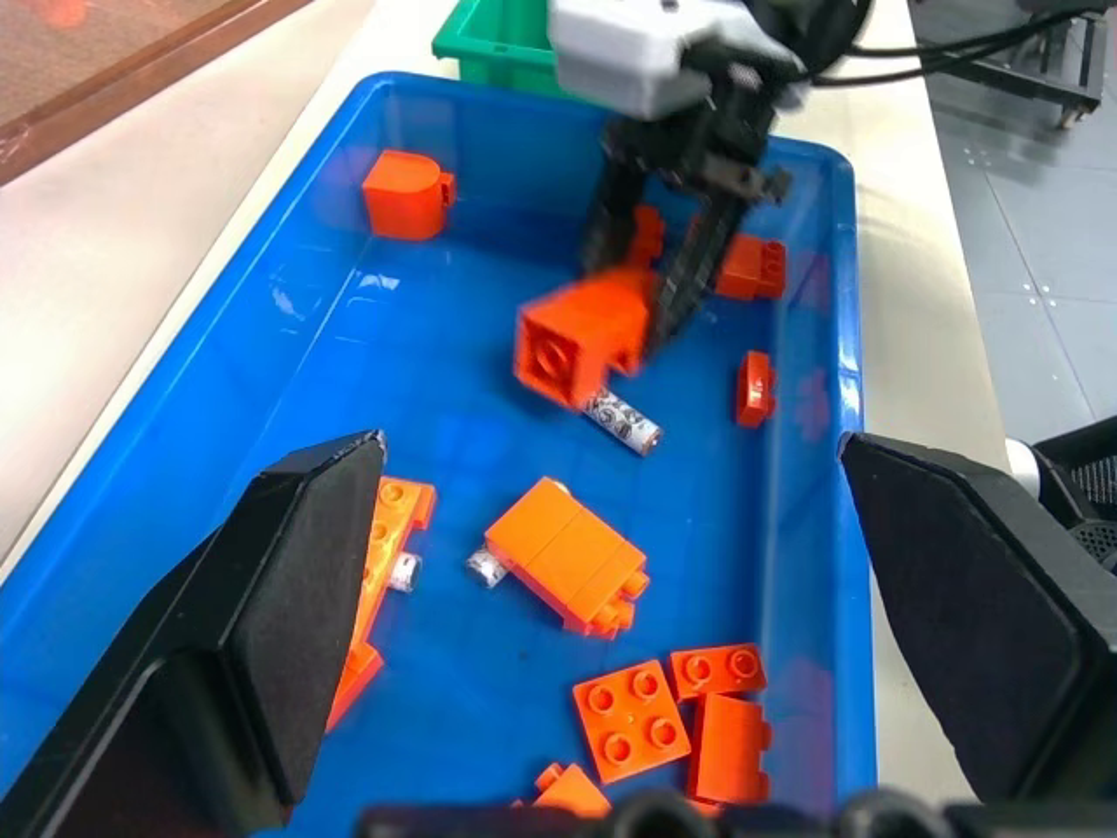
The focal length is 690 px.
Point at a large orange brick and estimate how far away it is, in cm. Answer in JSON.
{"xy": [583, 341], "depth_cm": 23.9}
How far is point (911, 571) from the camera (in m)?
0.082
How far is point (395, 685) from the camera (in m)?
0.216
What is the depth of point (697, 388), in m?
0.286
